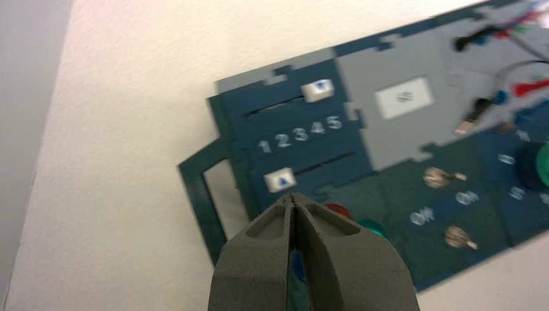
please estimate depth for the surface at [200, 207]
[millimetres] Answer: About 210mm
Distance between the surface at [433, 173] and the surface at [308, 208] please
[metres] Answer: About 0.174m
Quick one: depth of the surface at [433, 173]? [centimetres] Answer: About 23.8cm
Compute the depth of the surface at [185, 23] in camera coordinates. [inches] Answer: About 11.9in
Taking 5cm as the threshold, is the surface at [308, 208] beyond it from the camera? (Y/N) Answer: Y
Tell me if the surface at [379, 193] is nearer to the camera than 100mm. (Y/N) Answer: N
